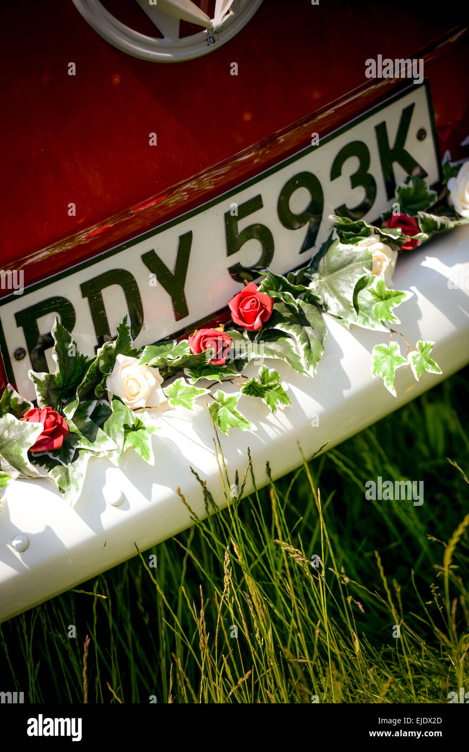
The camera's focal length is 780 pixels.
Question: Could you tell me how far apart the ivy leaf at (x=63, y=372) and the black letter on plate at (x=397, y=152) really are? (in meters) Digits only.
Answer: 0.421

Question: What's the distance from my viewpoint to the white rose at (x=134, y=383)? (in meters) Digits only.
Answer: 0.724

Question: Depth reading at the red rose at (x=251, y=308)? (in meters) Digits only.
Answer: 0.759

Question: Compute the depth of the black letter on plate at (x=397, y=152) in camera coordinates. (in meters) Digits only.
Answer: 0.835

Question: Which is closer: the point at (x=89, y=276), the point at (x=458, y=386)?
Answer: point at (x=89, y=276)

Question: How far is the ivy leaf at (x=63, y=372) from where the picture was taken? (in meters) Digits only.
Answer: 0.729

